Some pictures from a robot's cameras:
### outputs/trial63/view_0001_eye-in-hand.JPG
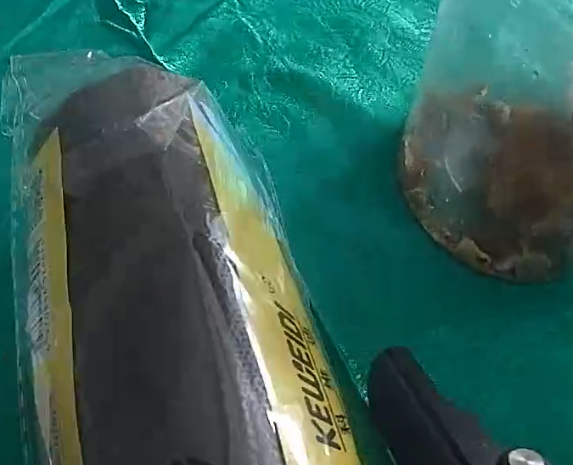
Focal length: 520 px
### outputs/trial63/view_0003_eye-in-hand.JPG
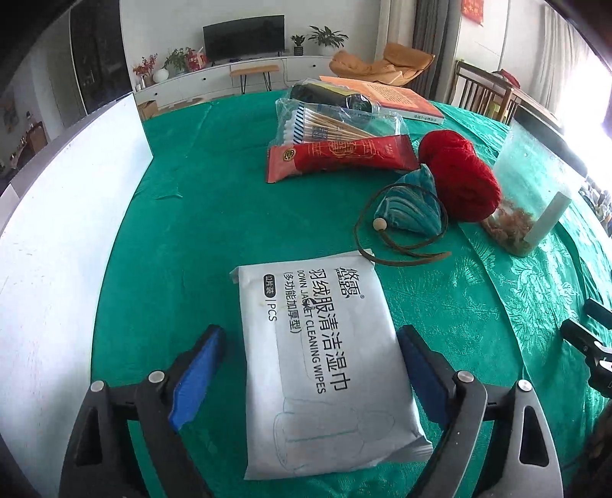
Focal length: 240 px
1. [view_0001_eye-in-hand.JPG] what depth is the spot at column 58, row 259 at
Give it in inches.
Approx. 3.6 inches
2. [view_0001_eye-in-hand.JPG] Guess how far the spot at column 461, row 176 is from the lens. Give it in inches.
Approx. 5.8 inches
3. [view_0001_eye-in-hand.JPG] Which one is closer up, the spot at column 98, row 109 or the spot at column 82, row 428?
The spot at column 82, row 428
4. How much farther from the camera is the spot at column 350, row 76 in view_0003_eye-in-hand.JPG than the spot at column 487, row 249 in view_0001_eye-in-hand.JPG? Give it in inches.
49.1 inches
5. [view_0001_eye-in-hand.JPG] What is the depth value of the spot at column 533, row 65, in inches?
Approx. 4.2 inches
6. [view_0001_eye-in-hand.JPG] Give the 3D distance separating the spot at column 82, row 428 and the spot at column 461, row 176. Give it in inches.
Approx. 4.7 inches
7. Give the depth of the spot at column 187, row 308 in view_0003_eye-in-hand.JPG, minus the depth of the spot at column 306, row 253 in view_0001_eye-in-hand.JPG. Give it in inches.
-1.3 inches
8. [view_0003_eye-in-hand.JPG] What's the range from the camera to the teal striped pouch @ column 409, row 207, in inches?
Approx. 5.9 inches
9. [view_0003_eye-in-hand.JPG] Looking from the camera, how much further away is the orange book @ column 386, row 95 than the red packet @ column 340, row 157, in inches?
Approx. 5.5 inches
